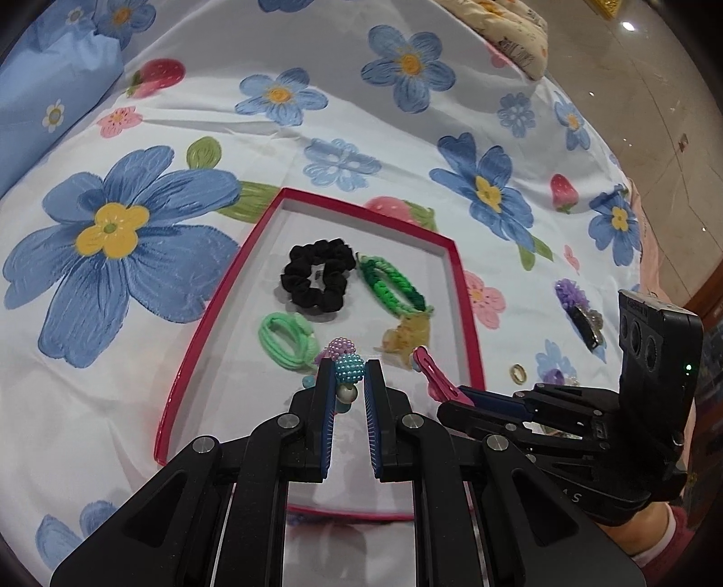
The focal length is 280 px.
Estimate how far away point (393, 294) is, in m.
0.267
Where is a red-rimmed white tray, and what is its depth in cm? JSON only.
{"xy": [227, 388], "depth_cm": 16.6}
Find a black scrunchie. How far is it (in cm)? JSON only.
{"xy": [337, 259], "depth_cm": 24.4}
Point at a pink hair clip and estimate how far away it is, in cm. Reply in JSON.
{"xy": [440, 388], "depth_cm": 16.4}
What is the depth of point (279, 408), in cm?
17.1
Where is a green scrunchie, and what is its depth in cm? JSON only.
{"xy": [299, 331], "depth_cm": 20.1}
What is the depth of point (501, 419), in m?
0.130
